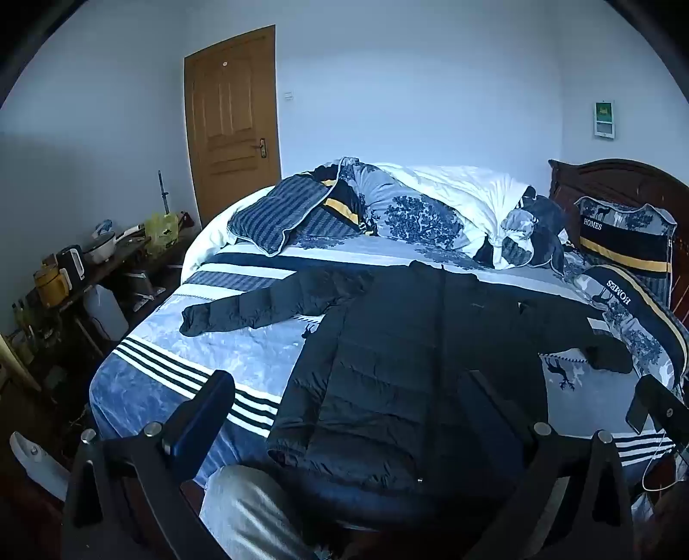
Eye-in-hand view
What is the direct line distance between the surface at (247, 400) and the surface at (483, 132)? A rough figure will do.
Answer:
2.3m
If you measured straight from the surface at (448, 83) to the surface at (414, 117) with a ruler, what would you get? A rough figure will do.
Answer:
0.4m
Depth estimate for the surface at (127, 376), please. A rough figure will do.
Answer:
0.4m
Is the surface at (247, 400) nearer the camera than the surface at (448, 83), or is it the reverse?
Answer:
The surface at (247, 400)
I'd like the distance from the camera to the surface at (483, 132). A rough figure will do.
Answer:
1.6m
